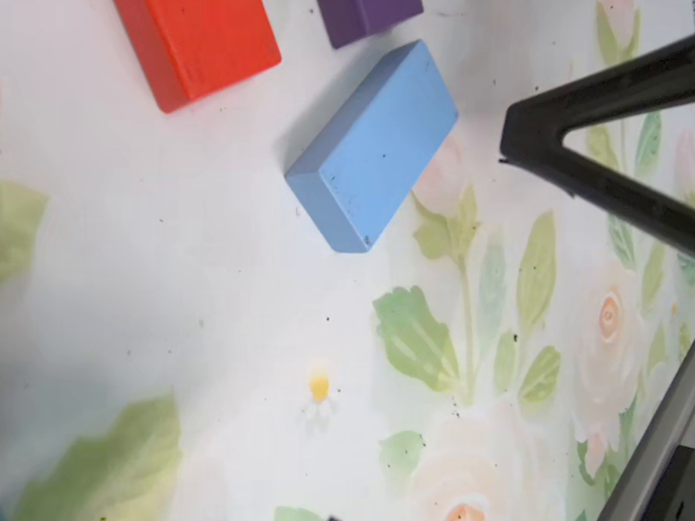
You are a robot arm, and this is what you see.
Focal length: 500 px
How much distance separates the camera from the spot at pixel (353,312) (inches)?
The depth is 6.4 inches.
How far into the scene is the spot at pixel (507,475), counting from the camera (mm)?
The depth is 225 millimeters.
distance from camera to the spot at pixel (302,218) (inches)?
Close to 5.8 inches.
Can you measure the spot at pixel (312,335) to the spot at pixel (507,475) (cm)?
Best guess: 12.6 centimeters.
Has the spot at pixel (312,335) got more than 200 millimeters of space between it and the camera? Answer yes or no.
No
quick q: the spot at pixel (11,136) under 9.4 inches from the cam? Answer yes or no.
Yes
